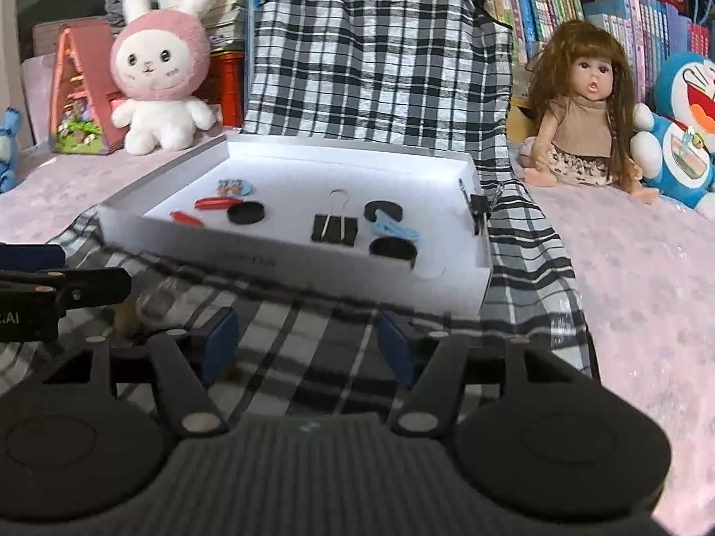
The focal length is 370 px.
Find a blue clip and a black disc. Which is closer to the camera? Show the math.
Blue clip: pixel (386, 226), depth ≈ 27.8 cm
Black disc: pixel (244, 213), depth ≈ 32.1 cm
Comparison: 27.8 < 32.1
Answer: blue clip
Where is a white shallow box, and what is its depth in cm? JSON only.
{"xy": [294, 174], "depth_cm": 40.5}
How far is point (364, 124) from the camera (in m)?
0.511
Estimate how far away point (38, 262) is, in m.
0.145
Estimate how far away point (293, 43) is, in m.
0.526
